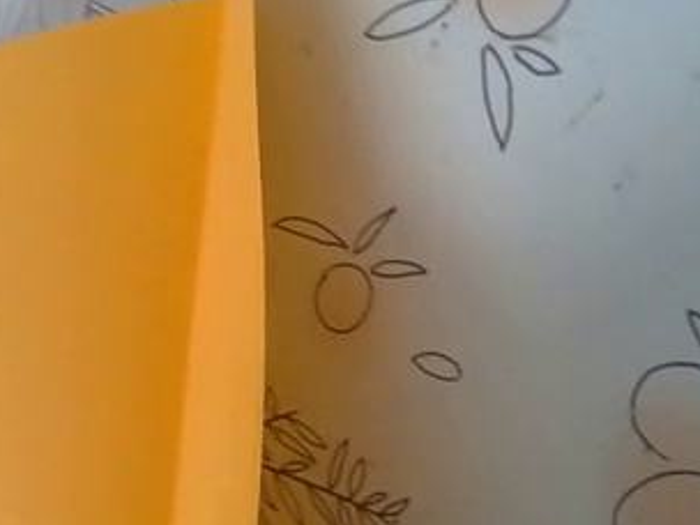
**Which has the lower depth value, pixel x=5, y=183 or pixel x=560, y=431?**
Pixel x=560, y=431

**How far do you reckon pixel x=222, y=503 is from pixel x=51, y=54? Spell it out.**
Six centimetres

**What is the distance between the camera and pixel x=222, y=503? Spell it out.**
Ten centimetres

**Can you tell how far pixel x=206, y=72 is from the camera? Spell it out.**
Eleven centimetres

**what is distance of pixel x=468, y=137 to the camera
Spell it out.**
Nine centimetres

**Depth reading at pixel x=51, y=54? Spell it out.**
Eleven centimetres

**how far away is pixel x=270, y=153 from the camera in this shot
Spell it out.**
Eleven centimetres

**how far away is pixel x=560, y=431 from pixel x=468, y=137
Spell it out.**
Three centimetres

